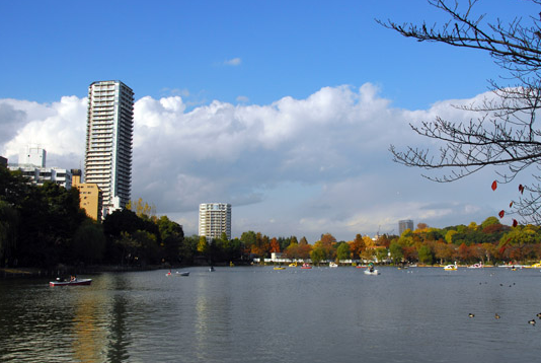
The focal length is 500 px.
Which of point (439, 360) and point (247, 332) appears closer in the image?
point (439, 360)

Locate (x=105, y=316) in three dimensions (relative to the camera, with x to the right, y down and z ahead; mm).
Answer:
(-8736, 7177, 26669)

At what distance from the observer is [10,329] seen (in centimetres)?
2199

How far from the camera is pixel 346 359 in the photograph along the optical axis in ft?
54.4

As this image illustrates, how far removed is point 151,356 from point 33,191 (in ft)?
193

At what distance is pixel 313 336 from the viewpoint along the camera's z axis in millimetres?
21110

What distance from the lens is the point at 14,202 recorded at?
208 ft

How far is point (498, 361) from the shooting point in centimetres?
1652

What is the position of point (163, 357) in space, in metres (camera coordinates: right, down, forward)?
(-3.54, 5.82, 16.62)

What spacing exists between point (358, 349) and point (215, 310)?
14.1 metres

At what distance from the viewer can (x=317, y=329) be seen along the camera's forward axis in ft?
76.0

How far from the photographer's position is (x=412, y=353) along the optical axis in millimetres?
17581

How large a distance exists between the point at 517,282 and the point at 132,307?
5466cm

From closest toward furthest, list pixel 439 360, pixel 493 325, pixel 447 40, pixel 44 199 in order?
1. pixel 447 40
2. pixel 439 360
3. pixel 493 325
4. pixel 44 199

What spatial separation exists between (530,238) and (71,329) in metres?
19.4

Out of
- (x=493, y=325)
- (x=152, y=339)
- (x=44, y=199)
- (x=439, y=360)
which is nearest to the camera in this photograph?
(x=439, y=360)

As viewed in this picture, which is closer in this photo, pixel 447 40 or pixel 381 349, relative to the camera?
pixel 447 40

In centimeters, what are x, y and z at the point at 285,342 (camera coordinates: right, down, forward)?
(58, 633, 1973)

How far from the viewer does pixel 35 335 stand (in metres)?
20.7

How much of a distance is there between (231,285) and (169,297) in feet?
67.6

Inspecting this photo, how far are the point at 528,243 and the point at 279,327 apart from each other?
13.2 m

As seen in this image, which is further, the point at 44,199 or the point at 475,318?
the point at 44,199

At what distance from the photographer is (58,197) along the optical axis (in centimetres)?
7090
